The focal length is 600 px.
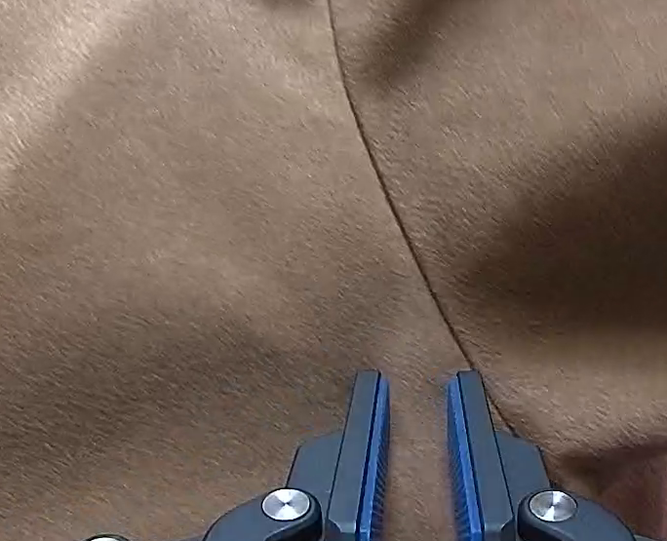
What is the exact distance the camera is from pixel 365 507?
3.28 inches

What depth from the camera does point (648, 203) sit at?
0.297 ft

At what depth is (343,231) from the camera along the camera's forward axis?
5.04 inches

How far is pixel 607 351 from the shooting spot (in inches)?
4.27

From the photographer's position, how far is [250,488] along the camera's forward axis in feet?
0.349

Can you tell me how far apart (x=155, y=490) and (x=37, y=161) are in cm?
6.8

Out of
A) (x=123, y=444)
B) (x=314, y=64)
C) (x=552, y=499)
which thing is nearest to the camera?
(x=552, y=499)

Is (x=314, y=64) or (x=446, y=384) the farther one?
(x=314, y=64)

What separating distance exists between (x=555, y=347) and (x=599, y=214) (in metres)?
0.031

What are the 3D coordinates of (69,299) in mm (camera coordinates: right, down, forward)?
(-49, 6, 104)

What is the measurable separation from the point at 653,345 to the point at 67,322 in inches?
4.25

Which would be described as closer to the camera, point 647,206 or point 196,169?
point 647,206

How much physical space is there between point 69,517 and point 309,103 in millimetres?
103

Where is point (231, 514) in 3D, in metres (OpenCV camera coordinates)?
(-0.015, 0.035, 0.081)

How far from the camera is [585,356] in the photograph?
0.112 m

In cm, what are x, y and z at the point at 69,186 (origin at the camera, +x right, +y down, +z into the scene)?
(-5.3, -1.6, 11.2)

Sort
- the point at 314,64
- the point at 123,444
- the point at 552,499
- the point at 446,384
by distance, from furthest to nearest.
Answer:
the point at 314,64 → the point at 446,384 → the point at 123,444 → the point at 552,499

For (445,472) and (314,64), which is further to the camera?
(314,64)

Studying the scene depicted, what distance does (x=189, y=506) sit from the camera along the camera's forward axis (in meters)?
0.102

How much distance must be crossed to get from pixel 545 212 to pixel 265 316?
0.187ft

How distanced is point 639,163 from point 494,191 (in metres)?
0.032

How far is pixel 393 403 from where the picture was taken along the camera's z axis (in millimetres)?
119

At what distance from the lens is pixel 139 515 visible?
0.098 metres
